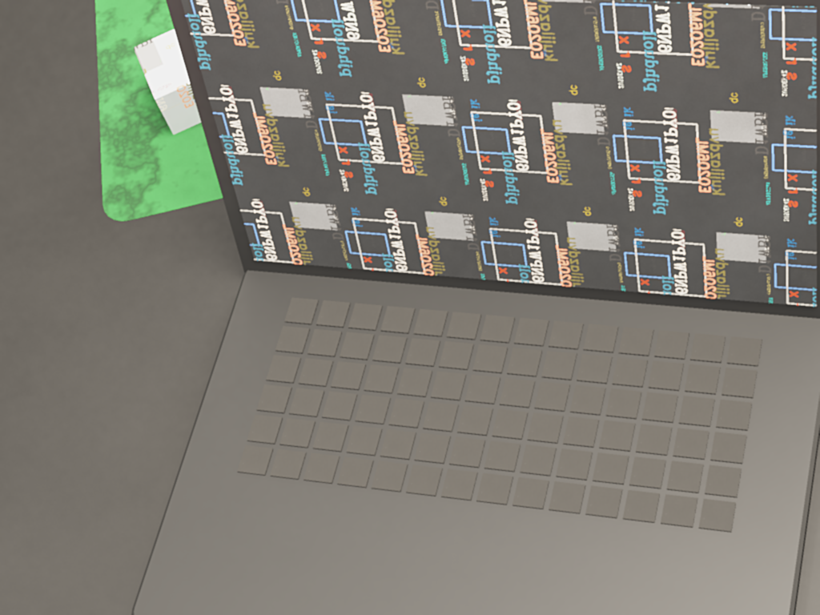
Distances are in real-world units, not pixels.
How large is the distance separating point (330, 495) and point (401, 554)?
0.177 feet

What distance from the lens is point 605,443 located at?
92.7 cm

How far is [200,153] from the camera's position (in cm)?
111.0

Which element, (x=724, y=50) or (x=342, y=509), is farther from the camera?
(x=342, y=509)

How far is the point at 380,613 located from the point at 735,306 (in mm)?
246

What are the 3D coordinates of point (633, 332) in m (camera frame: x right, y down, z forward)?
(0.119, 0.013, 0.959)

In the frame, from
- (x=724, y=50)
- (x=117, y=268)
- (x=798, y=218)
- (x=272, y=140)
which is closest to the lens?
(x=724, y=50)

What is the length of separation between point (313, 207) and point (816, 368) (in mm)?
281

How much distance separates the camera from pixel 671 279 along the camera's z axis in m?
0.950

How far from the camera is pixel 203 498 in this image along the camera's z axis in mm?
962

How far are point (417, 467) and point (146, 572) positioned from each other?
15.2cm

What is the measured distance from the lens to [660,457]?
3.007 ft

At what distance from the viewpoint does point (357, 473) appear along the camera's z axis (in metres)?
0.948

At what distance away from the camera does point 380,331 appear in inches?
39.18

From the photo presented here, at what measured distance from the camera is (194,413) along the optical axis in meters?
1.007

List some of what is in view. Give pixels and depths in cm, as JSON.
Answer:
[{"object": "laptop", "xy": [504, 309], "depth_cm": 98.6}]

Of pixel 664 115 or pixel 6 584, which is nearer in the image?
pixel 664 115

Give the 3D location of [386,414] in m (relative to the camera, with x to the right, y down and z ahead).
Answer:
(-0.013, 0.057, 0.965)
